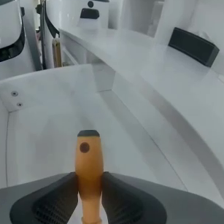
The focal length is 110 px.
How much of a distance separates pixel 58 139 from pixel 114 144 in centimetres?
10.9

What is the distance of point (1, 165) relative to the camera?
115 mm

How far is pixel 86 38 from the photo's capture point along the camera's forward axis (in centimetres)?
26.4

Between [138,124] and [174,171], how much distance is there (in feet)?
0.414

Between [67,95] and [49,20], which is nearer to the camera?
[67,95]

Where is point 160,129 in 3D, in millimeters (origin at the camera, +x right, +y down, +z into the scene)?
(96, 33, 210)

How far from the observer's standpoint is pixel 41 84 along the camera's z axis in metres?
0.206

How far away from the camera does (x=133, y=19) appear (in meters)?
0.568

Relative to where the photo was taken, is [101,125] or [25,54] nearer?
[101,125]

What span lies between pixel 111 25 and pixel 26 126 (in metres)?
1.168

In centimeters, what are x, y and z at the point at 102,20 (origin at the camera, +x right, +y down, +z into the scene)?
(-5.4, -77.1, 79.2)

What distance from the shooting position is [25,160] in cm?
14.5

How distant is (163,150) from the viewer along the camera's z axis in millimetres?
212

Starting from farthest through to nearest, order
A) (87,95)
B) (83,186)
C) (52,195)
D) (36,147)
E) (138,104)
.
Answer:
(87,95) > (138,104) > (36,147) > (83,186) > (52,195)

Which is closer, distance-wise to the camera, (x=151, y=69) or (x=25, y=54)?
(x=151, y=69)

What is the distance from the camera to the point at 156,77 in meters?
0.151

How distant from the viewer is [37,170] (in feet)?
0.465

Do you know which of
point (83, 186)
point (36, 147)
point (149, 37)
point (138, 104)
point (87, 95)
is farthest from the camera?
point (149, 37)

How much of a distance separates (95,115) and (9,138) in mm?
192

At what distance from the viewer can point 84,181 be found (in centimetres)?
9.6

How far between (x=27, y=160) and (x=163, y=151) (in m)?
0.259

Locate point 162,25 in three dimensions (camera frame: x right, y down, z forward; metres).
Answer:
(0.229, -0.374, 0.405)

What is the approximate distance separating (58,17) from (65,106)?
82.3cm
